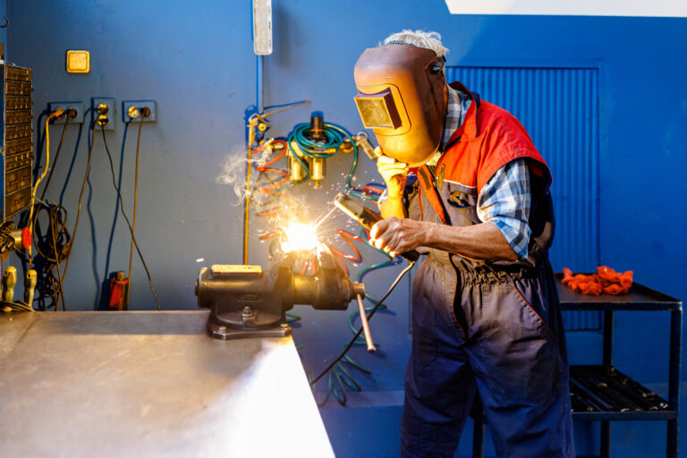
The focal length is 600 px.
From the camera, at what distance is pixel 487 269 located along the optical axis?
1.75m

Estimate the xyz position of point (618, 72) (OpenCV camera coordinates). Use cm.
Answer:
(123, -70, 270)

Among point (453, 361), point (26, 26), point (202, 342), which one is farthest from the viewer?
point (26, 26)

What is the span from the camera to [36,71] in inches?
97.3

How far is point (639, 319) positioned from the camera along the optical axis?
9.16ft

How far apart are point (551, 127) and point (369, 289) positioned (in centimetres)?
108

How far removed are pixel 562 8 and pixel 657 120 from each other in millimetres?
664

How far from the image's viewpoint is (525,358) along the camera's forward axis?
1692 millimetres

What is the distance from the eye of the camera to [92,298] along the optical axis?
259 cm

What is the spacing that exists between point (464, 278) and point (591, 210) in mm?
1218

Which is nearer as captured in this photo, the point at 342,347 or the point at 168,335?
the point at 168,335

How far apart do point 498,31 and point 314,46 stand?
31.7 inches

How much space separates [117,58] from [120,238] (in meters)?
0.75

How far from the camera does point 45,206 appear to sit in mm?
2508

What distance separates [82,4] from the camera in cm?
247

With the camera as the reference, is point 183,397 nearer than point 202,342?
Yes

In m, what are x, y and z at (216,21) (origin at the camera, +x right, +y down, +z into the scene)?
(-0.53, -0.86, 2.52)

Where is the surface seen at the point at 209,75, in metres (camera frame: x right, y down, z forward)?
(-0.56, -0.65, 2.55)

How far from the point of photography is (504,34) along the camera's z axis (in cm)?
263

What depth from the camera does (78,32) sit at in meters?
2.48

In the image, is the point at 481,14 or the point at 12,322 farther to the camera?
the point at 481,14

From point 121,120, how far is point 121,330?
4.05 ft

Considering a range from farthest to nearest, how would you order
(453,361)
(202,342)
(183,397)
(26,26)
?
(26,26) > (453,361) > (202,342) > (183,397)
